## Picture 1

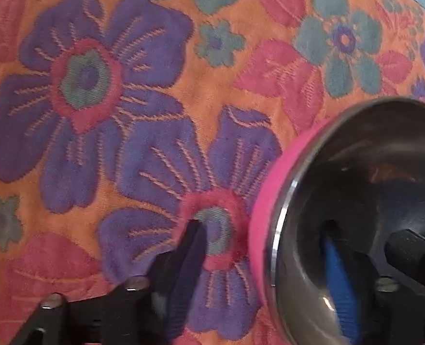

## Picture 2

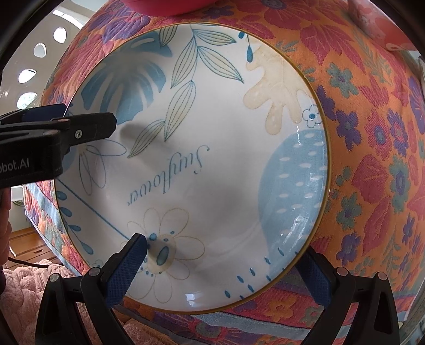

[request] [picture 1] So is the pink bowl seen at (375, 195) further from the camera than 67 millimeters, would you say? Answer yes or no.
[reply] Yes
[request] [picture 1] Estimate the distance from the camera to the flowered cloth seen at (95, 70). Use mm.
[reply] Around 132 millimeters
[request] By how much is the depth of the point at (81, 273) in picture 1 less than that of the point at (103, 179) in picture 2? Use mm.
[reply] 99 millimeters
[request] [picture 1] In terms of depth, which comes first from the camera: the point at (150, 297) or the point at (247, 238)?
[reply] The point at (150, 297)
